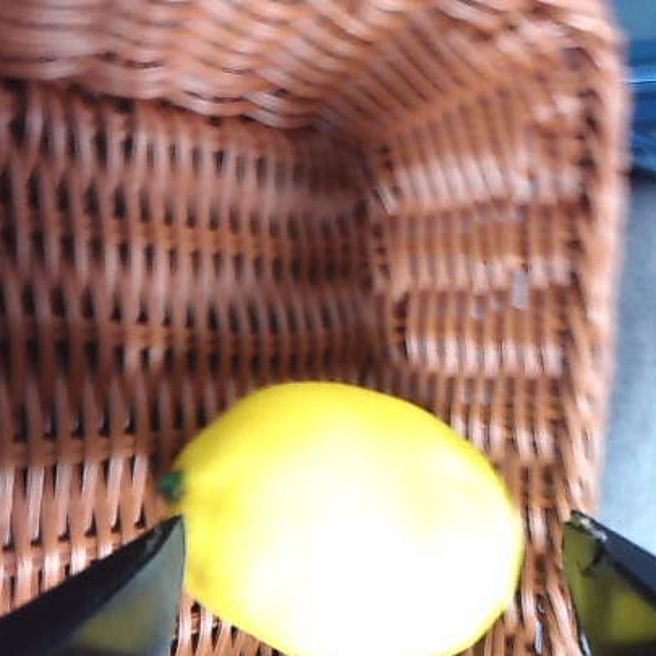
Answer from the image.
1. How much should the hand move in the plane at right angles to the fingers to point right at the lemon (cm)?
left 0.5 / up 0.1
2. What is the distance between the camera and the lemon (cm)?
13.4
